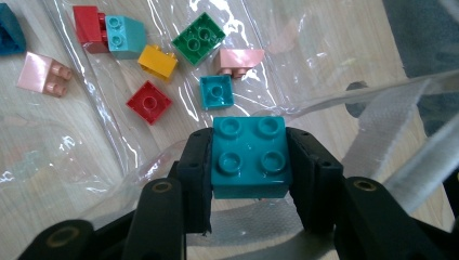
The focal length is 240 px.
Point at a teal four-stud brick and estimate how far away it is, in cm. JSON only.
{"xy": [249, 157], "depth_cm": 9.7}
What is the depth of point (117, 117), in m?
0.24
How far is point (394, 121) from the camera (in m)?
0.11
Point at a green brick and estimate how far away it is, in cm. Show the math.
Position in the image: (198, 37)
Edges: (183, 55), (215, 23)
Size in the image = √((215 − 183)² + (55 − 23)²) = 45 px
True size ≈ 4.6 cm
Distance = focal length × true size / size in the image = 240 × 4.6 / 45 = 24.5 cm
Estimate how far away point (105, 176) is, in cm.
23.9
